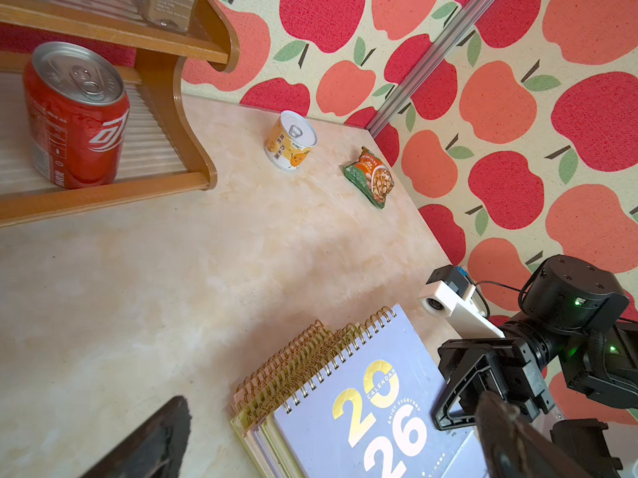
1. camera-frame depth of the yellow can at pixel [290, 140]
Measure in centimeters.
46.5
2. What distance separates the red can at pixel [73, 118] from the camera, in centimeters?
21.3
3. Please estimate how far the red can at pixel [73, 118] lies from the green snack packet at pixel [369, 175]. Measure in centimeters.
50.8
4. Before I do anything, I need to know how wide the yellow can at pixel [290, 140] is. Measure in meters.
0.072
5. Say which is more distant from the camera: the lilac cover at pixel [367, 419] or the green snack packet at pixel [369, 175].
green snack packet
